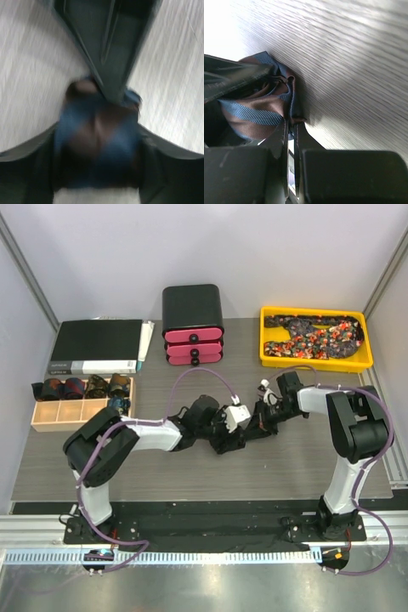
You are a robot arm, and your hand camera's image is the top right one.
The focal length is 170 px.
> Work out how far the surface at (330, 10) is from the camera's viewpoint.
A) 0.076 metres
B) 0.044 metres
A
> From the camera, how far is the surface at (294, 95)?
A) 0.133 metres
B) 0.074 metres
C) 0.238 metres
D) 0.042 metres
A
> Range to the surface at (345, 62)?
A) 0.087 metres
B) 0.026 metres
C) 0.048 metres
A
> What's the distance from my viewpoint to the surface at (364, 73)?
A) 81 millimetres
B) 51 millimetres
A
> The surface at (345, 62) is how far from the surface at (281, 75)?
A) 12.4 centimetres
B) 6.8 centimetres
B
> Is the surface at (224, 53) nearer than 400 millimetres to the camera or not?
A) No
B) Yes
B
